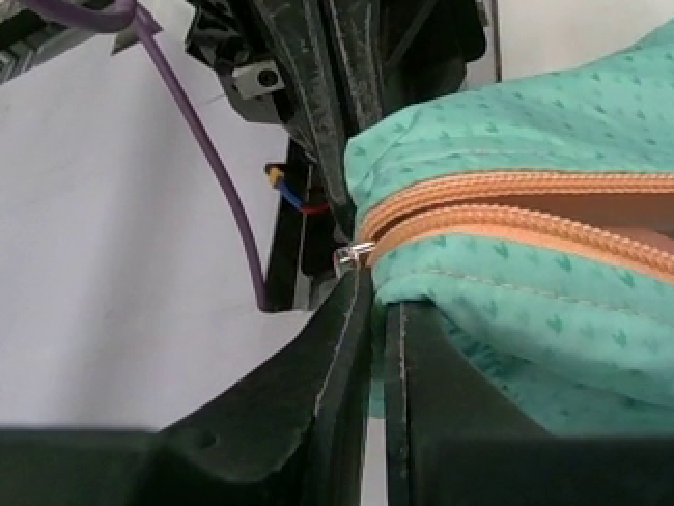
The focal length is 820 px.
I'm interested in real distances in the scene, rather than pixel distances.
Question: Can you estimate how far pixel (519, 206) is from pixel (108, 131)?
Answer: 0.664 metres.

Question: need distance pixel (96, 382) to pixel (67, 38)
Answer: 0.533 metres.

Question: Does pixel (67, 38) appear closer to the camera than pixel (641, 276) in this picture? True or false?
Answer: False.

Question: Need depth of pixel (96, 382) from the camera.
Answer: 0.567 metres.

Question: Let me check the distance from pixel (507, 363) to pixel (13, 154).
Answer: 0.808 metres.

